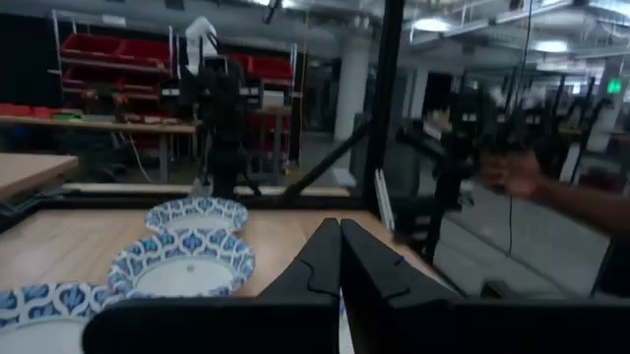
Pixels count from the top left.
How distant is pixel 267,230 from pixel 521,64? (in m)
4.637 m

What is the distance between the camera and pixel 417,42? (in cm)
435.8 cm

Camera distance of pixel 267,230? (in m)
0.660 m

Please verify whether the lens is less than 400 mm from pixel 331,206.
no

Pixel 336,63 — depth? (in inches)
177.8 in

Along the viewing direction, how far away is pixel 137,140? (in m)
3.316 m

